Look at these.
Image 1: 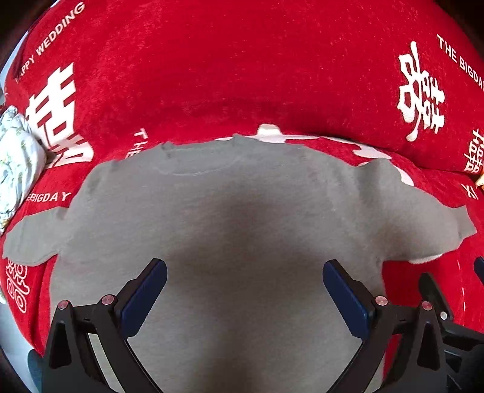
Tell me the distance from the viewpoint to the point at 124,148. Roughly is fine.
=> 33 cm.
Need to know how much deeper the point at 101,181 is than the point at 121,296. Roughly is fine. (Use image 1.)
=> 18 cm.
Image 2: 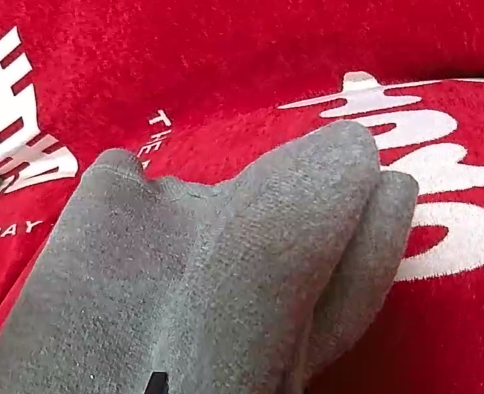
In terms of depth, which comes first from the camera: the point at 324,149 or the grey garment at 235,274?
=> The grey garment at 235,274.
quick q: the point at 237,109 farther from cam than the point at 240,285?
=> Yes.
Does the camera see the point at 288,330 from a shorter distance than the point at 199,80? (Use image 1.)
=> Yes.
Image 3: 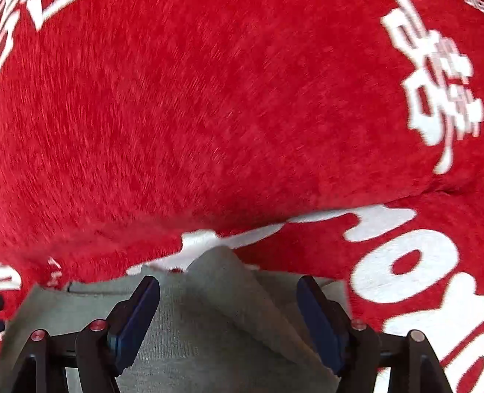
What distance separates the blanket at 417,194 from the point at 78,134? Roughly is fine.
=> 37 cm.
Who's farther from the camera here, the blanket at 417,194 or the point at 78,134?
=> The blanket at 417,194.
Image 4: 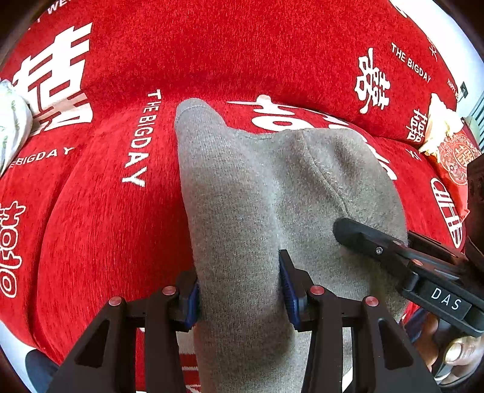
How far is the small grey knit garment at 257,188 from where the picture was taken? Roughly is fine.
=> 12 cm.
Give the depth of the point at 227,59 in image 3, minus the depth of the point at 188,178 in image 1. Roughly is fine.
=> -10 cm.
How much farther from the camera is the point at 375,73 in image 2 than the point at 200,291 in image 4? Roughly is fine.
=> 31 cm.
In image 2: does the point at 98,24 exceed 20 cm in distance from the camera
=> Yes.
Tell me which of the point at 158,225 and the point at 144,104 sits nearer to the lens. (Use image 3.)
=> The point at 144,104.
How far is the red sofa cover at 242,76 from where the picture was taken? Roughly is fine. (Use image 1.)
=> 22 cm.
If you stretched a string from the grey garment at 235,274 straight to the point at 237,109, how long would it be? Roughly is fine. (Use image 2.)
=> 37 cm.
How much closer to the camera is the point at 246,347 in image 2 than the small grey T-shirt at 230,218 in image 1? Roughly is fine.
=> 11 cm.
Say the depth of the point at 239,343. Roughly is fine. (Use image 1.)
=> 13 cm.
